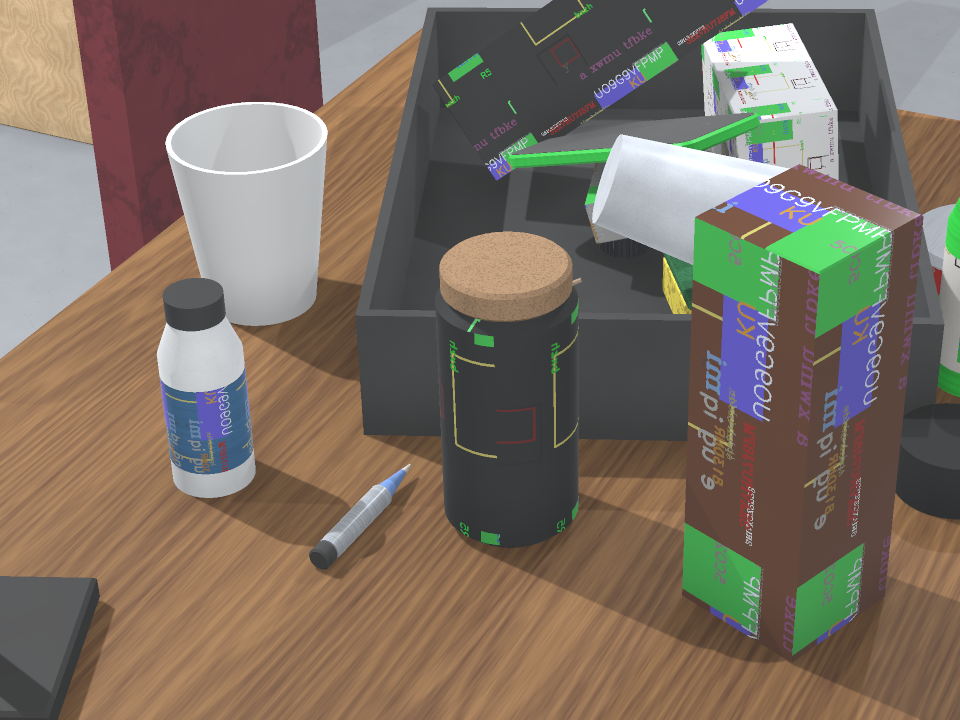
depth at the phone at (658, 131) - 1.199 metres.
measured depth of the box at (773, 93) - 1.256 metres.
lens-to-cup at (254, 209) distance - 1.148 metres.
the point at (120, 687) depth from viewpoint - 0.940 metres.
estimated 3D distance, the box at (773, 93) to the point at (120, 687) - 0.561 metres.
sensor-to-point at (353, 447) distance - 1.095 metres.
foreground pick, the point at (519, 291) vs the point at (590, 169) - The point at (519, 291).
camera depth of the point at (679, 505) - 1.044 metres.
